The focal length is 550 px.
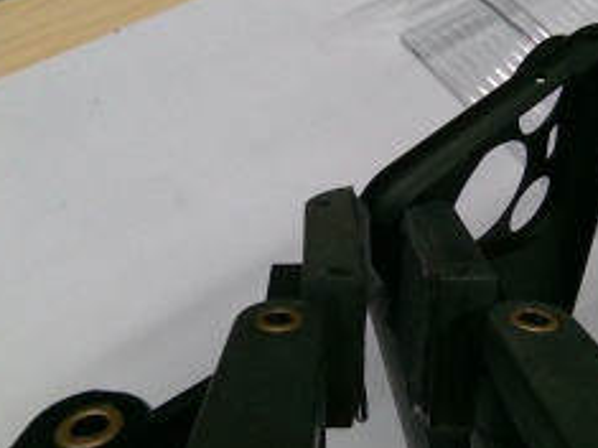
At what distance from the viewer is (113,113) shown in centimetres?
34.6

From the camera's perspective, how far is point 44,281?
11.53 inches

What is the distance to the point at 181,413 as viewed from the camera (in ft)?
0.233

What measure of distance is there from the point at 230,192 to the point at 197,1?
16.0cm

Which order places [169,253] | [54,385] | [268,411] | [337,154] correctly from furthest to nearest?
1. [337,154]
2. [169,253]
3. [54,385]
4. [268,411]

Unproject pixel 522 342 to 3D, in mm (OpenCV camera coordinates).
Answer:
(28, 15, 67)

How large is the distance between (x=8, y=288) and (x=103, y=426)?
0.853 feet

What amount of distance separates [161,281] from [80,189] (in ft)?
0.253

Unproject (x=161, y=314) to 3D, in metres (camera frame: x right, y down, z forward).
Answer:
(-0.069, 0.046, 0.283)

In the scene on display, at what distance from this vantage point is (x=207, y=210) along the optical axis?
31.2 centimetres

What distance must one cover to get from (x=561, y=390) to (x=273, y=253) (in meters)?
0.243

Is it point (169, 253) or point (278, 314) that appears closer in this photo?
point (278, 314)

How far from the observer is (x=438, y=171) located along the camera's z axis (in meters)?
0.100

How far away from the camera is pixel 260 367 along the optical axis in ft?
0.218

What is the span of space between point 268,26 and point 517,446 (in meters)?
0.353

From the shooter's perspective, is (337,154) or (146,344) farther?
(337,154)

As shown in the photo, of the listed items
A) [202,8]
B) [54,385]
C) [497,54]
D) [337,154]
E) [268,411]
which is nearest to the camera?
[268,411]

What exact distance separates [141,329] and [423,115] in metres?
0.207

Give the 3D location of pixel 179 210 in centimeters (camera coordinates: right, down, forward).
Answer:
(-6.6, -0.8, 31.2)

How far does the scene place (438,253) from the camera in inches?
3.36

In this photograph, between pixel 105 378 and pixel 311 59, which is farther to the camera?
pixel 311 59

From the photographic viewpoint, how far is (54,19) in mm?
416

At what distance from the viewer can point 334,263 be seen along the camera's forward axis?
0.085 meters
